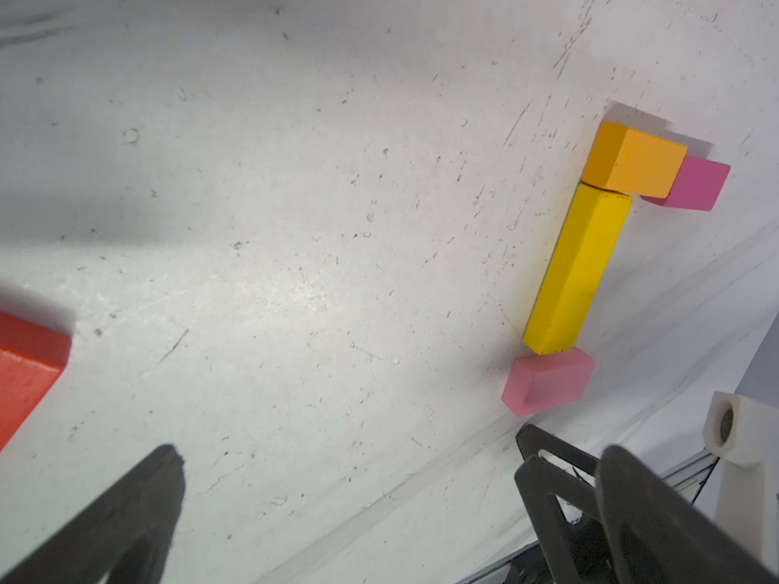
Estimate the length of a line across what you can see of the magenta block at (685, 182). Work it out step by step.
True size ~ 3.0 cm
Edges: (681, 209), (690, 156)
Size in pixels = sqrt((690 - 681)**2 + (209 - 156)**2) = 54 px
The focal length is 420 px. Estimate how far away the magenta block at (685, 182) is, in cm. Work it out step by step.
Distance = focal length * true size / size in pixels = 420 * 3.0 / 54 = 23.3 cm
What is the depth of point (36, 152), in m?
0.106
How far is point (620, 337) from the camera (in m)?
0.306
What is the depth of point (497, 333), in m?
0.230
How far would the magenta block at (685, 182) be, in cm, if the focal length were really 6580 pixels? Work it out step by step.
Distance = focal length * true size / size in pixels = 6580 * 3.0 / 54 = 365.6 cm
